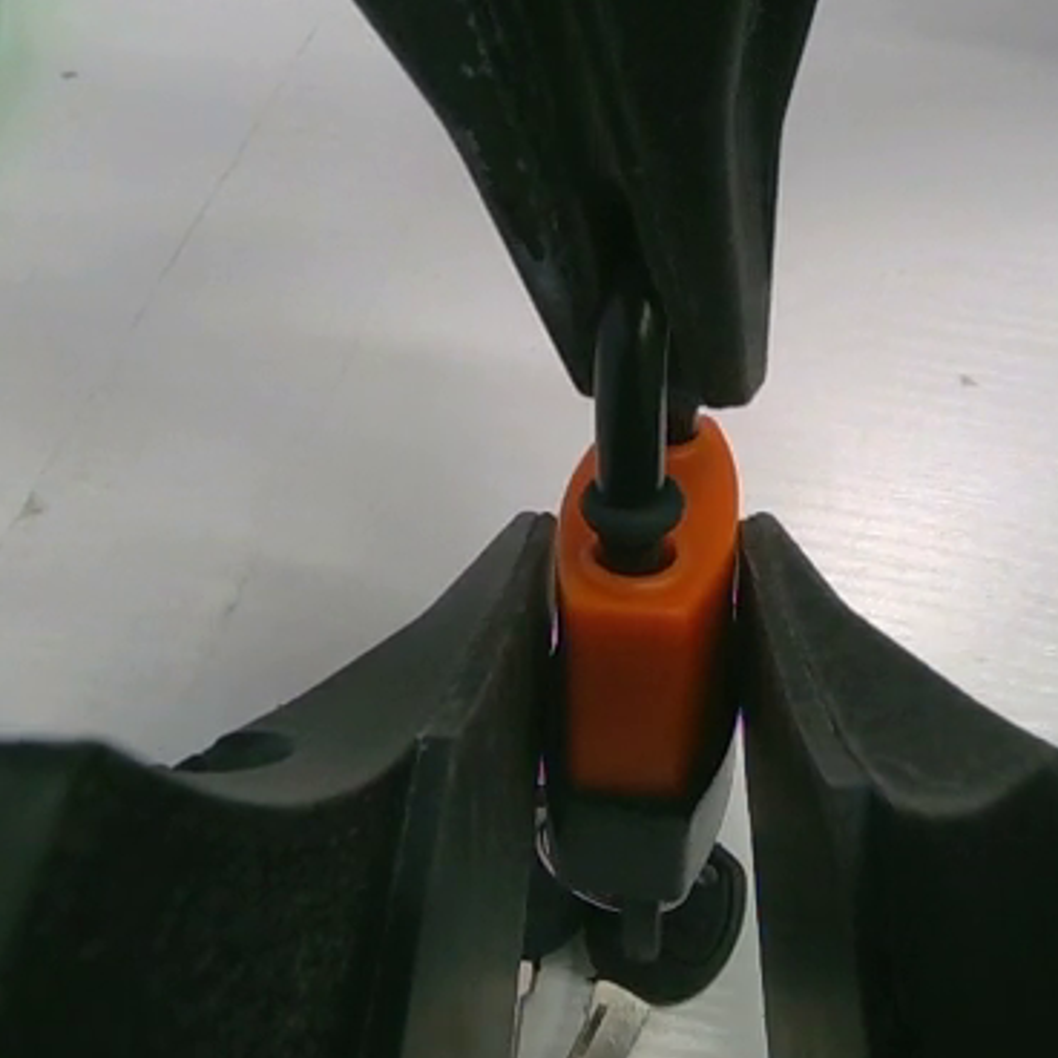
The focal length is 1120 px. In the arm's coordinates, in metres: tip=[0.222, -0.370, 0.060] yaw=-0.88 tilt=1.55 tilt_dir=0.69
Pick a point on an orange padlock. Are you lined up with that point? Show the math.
Orange padlock: pixel (645, 628)
Going straight down, the gripper lands at: (642, 538)
Gap right in the picture: about 0.001 m
Gap up in the picture: about -0.027 m
Picture right, in the arm's axes = (cos(yaw), sin(yaw)) = (cos(-0.88), sin(-0.88)) = (0.637, -0.771)
Picture up, in the arm's axes = (-sin(yaw), cos(yaw)) = (0.771, 0.637)
Move = gap right * picture right + gap up * picture up = 0.001 * (0.637, -0.771) + (-0.027) * (0.771, 0.637) = (-0.020, -0.018) m
Goal = tip + move = (0.222, -0.370) + (-0.020, -0.018) = (0.202, -0.388) m
Distance to move = sqrt((-0.020)^2 + (-0.018)^2) = 0.027 m
Lined up (within 0.02 m)? 0.027 >= 0.02, so no
